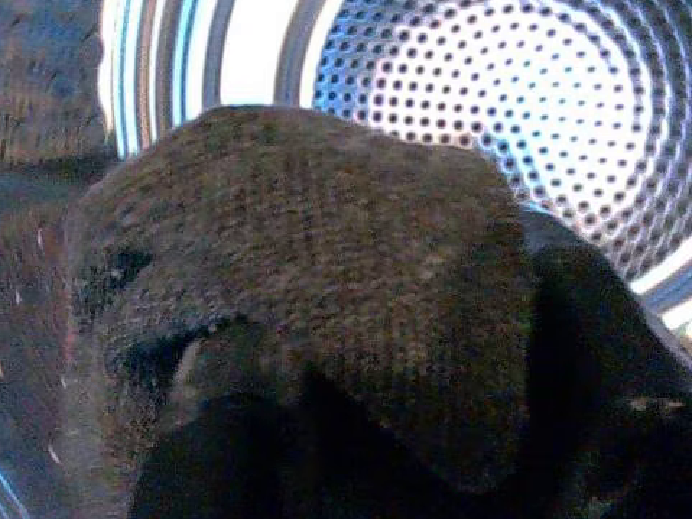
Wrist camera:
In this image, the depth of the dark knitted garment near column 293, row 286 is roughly 6.3 cm.
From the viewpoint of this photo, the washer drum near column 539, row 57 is 43.0 cm away.
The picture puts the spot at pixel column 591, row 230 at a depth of 45.1 cm.
